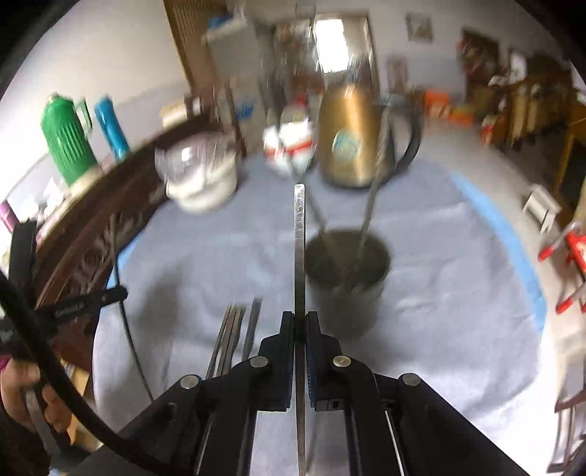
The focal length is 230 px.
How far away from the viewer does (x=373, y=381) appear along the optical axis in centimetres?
6.9

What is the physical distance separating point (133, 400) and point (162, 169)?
451 mm

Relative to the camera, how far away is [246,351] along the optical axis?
0.252 metres

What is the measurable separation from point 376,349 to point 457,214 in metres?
0.298

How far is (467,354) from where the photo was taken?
18.6cm

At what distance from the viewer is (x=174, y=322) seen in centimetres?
29.8

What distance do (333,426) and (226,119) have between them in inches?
66.47

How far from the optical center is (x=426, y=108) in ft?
8.839

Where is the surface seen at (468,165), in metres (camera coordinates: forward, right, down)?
(1.556, 1.654, -0.887)

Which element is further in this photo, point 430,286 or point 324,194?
point 324,194

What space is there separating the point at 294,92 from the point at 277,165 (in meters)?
3.803

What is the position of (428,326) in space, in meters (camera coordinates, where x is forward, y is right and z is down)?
(0.225, 0.156, 0.081)

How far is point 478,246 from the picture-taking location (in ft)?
0.912

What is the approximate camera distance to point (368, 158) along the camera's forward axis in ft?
1.172

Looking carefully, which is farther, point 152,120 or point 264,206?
point 152,120

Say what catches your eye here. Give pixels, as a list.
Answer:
- dark grey perforated holder (348, 289)

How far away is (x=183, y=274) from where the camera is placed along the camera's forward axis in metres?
0.363

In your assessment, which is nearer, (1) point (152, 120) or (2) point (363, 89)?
(2) point (363, 89)
